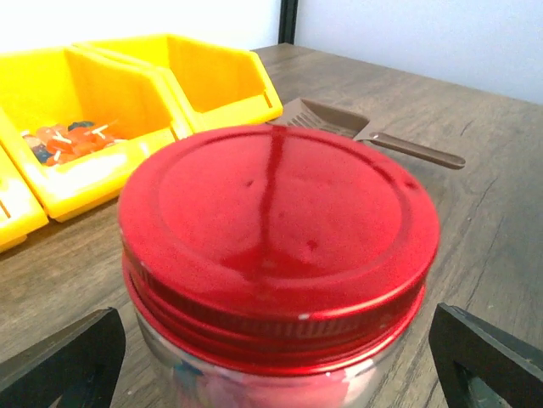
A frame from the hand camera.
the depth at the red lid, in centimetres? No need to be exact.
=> I'd say 6 cm.
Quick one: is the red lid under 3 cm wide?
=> No
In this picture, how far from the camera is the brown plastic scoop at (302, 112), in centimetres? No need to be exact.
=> The depth is 39 cm.
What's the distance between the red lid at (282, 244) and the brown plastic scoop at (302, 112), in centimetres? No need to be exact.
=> I get 35 cm.
